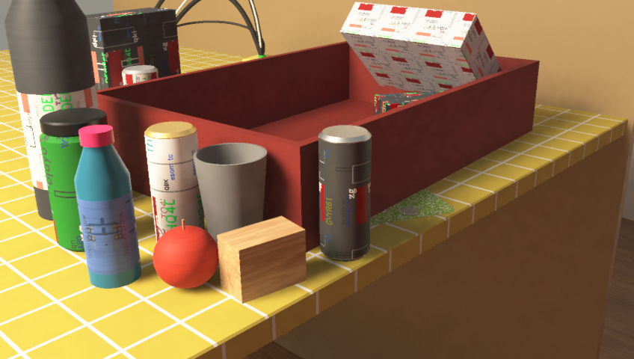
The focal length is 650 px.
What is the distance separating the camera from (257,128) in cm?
114.2

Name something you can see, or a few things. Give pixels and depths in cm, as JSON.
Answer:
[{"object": "box", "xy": [419, 46], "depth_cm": 97.6}, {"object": "can", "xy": [345, 191], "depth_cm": 64.1}, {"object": "block", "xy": [262, 258], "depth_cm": 59.6}]

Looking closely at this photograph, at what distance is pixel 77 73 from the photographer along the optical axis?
736 millimetres

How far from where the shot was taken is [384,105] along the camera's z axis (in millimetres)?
1000

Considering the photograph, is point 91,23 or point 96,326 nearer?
point 96,326

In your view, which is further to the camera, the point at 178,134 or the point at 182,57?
the point at 182,57

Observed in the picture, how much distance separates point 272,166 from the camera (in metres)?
0.680

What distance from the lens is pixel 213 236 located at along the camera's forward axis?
66.9cm

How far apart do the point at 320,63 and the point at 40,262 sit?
71.2cm

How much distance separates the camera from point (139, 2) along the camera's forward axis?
2170 millimetres

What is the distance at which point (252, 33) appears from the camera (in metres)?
1.358

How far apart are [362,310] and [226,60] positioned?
792 millimetres

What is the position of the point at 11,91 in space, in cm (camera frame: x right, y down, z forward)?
(-69.2, -19.9, 146.8)

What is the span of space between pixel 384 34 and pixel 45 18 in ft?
1.650

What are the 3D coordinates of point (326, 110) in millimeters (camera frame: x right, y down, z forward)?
(18, -134, 1255)

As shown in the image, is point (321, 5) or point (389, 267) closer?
point (389, 267)

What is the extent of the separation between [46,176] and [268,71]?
1.765 feet

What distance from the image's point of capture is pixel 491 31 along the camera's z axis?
1.318m
